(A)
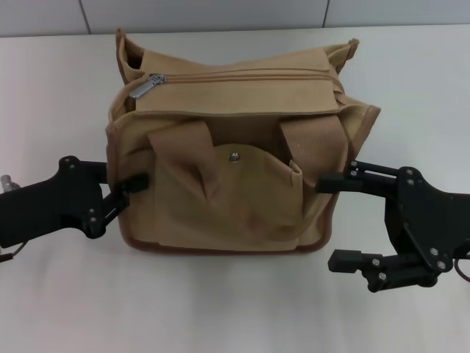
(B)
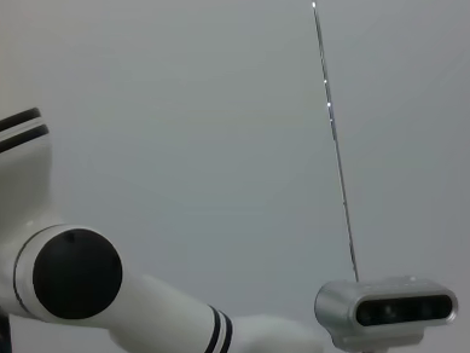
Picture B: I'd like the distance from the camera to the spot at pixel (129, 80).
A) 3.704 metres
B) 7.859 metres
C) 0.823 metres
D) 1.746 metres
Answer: C) 0.823 metres
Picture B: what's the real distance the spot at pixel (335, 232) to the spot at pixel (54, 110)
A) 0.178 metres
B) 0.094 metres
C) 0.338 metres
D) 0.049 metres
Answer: C) 0.338 metres
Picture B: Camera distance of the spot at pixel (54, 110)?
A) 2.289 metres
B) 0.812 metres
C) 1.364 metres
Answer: B) 0.812 metres
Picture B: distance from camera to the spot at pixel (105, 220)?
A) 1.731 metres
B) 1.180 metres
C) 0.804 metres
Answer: C) 0.804 metres
